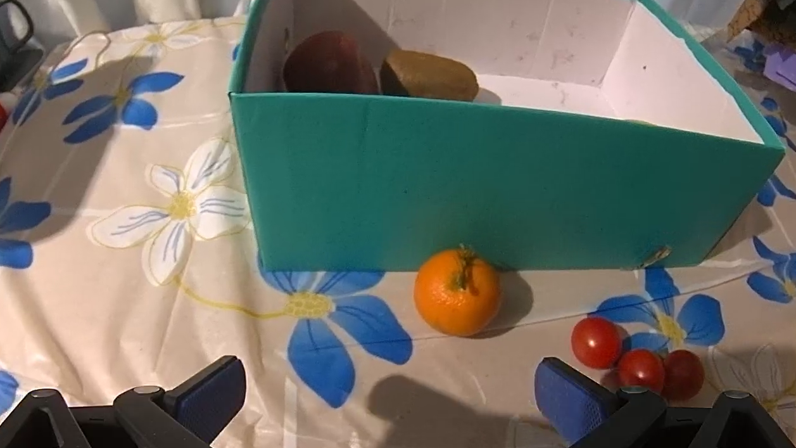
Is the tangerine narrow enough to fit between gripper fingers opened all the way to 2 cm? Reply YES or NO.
NO
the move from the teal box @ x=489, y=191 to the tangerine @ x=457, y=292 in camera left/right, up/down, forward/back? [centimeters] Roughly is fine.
1 cm to the left, 4 cm down, 0 cm forward
